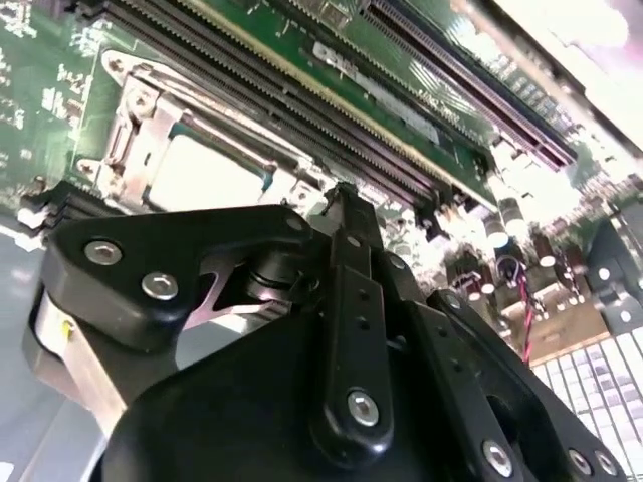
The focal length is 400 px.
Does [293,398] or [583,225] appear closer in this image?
[293,398]

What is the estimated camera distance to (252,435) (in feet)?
0.198

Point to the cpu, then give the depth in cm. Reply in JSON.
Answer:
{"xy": [202, 176], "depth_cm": 16.2}

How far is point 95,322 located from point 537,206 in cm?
16.3

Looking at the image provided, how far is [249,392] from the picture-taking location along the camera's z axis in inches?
2.63

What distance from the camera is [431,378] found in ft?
0.264

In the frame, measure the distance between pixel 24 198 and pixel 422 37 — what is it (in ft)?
0.566

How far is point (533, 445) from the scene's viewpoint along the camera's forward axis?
85 millimetres

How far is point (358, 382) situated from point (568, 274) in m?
0.148

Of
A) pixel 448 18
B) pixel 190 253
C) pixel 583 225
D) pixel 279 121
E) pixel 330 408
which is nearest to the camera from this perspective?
pixel 330 408

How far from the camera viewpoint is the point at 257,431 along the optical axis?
0.061 m

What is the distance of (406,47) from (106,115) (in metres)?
0.117

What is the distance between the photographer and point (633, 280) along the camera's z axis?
15.5 cm

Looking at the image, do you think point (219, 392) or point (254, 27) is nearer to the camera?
point (219, 392)

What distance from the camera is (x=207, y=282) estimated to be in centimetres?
9.8

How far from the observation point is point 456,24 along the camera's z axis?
119 millimetres

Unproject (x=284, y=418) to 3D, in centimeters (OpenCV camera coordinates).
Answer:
(-0.6, 3.0, 6.5)

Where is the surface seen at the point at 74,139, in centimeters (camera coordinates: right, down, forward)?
(-10.3, -4.2, 16.6)
